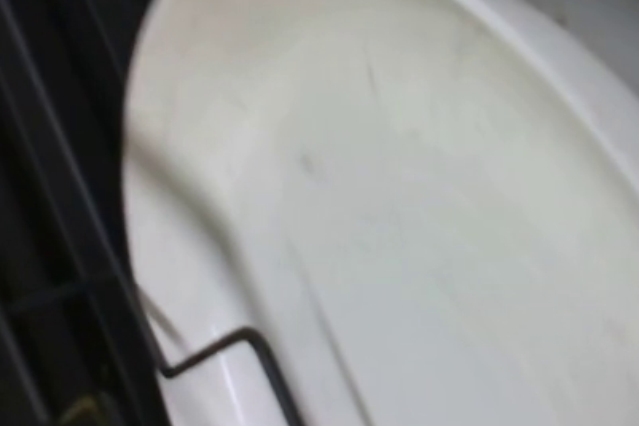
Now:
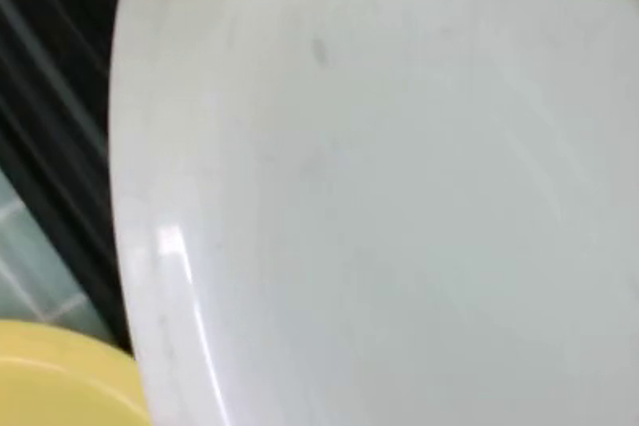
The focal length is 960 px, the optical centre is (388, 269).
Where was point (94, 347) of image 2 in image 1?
out of view
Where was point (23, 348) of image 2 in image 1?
out of view
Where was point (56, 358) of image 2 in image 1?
out of view
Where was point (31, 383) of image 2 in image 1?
out of view
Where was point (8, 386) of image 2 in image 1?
out of view
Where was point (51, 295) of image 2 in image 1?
out of view
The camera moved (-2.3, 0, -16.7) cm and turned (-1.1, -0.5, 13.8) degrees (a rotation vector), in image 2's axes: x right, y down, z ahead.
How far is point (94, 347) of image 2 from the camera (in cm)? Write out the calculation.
In image 1: out of view, so can't triangulate
Depth ≈ 41.4 cm
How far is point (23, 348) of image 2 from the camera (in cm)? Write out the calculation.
In image 1: out of view, so can't triangulate
Depth ≈ 40.6 cm
